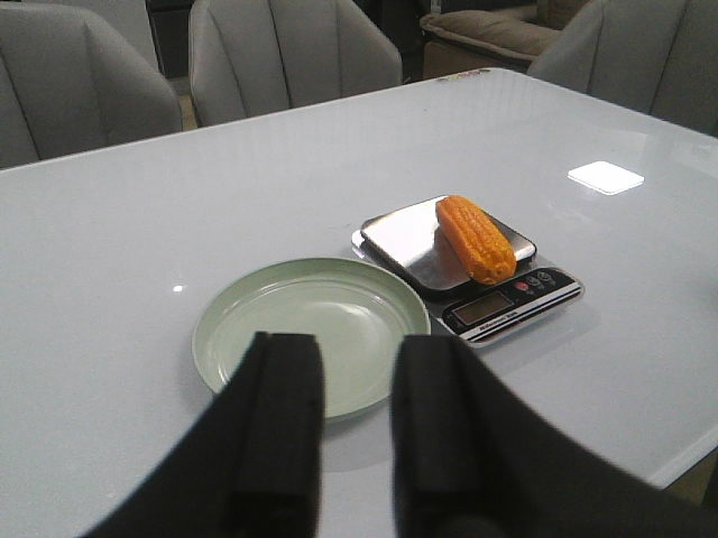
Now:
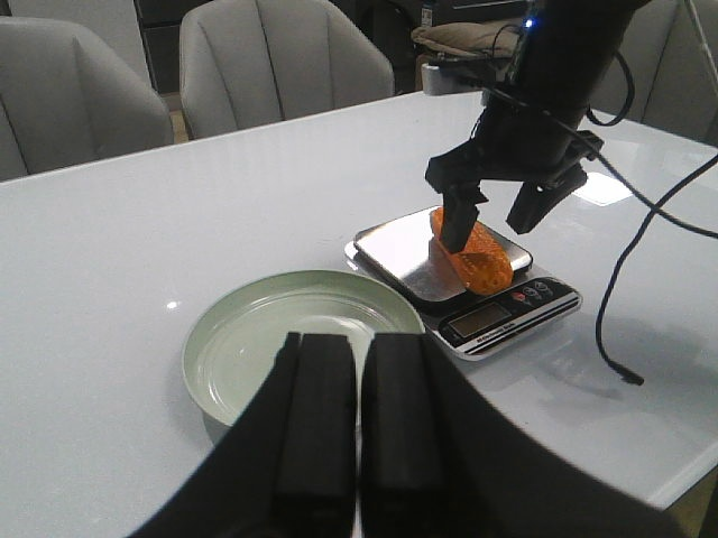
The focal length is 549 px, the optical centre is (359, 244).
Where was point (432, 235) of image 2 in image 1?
[438, 225]
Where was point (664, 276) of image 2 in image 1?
[667, 267]
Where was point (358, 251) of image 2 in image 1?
[365, 240]
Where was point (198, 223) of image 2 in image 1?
[206, 210]
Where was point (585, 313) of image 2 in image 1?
[586, 302]
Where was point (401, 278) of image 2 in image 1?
[406, 266]
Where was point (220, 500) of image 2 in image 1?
on the gripper
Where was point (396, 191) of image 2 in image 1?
[403, 180]
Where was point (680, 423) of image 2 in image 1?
[678, 411]
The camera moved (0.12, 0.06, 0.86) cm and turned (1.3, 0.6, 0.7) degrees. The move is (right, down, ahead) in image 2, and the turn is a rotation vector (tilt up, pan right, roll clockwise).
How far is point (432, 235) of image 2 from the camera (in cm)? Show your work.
Same point in image 1: (438, 225)
Lens distortion: small
Corrected for the turn = (438, 225) rotated by (-1.3, -0.6, -0.7) degrees = (432, 237)
Parallax in y = 237 - 235 = 2 px, too small to triangulate
Estimated depth: about 56.3 cm
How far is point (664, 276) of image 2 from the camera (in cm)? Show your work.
Same point in image 1: (667, 267)
Lens distortion: small
Corrected for the turn = (667, 267) rotated by (-1.3, -0.6, -0.7) degrees = (660, 276)
Parallax in x = 660 - 664 = -4 px, too small to triangulate
Estimated depth: about 56.3 cm
